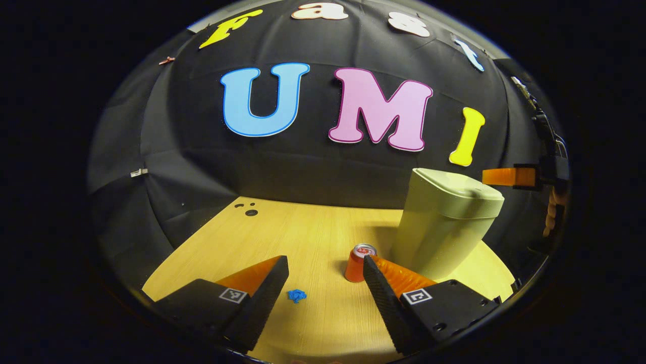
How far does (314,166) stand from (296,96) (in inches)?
11.64

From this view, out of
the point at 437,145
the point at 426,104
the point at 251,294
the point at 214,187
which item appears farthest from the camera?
the point at 214,187

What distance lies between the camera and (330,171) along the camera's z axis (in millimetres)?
608

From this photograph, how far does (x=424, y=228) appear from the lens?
10.34 inches

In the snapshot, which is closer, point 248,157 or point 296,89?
point 296,89

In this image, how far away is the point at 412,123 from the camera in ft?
1.533

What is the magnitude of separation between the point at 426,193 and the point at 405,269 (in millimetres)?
217

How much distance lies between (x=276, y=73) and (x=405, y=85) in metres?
0.442

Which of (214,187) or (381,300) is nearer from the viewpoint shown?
(381,300)

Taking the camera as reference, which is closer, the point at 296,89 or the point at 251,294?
the point at 251,294

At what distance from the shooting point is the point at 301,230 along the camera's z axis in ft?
1.750

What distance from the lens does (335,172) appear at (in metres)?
0.609

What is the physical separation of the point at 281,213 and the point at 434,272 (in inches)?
22.90

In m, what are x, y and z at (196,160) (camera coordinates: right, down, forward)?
(-0.591, -0.137, 0.570)

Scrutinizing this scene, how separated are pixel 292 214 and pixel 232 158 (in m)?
0.364

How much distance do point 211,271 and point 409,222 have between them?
529mm

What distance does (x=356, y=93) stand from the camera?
438mm

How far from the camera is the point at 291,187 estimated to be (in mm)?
661

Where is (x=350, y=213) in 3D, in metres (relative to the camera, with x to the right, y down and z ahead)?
(0.112, 0.131, 0.671)

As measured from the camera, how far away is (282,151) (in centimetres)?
57.1

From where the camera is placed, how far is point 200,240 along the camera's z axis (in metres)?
0.394

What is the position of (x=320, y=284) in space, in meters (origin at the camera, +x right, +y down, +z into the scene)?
(-0.008, 0.265, 0.322)

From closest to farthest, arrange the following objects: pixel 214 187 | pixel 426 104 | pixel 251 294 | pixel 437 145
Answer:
1. pixel 251 294
2. pixel 426 104
3. pixel 437 145
4. pixel 214 187
